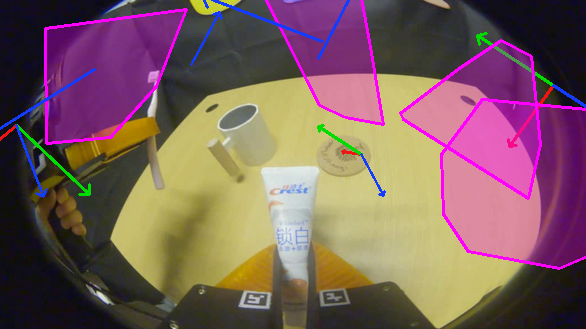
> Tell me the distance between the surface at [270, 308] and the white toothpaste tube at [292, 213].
My estimate is 0.074 m.
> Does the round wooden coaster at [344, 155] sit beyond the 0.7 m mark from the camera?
No.
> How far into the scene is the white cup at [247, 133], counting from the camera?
Close to 0.272 m.
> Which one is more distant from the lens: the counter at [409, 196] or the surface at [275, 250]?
The counter at [409, 196].
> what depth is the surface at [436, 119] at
Roughly 0.307 m.
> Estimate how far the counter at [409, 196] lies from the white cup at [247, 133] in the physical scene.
Roughly 0.260 m in a straight line.
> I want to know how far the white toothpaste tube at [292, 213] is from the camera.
Roughly 0.121 m from the viewpoint.
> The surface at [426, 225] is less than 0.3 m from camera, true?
Yes.
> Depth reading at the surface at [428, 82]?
Maybe 0.417 m.
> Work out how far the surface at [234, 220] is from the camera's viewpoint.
It's 0.260 m away.
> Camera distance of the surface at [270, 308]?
Close to 0.054 m.
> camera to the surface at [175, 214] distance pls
Somewhere near 0.294 m.
